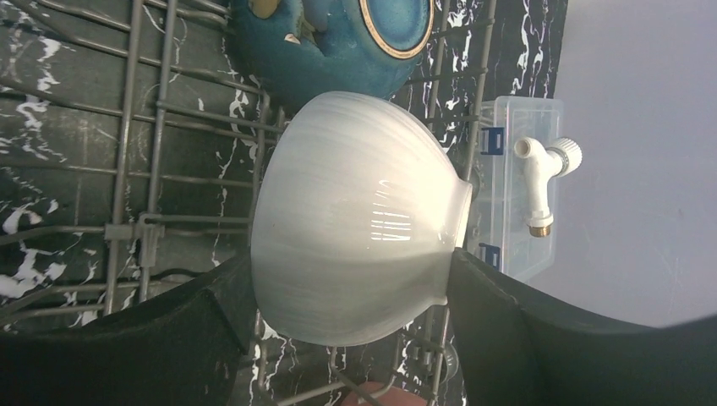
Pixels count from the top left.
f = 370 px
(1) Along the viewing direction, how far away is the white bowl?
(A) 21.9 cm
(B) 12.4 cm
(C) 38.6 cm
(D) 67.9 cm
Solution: (B)
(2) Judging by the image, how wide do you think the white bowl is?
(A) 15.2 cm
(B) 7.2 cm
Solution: (B)
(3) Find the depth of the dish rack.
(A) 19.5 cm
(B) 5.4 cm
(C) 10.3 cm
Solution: (A)
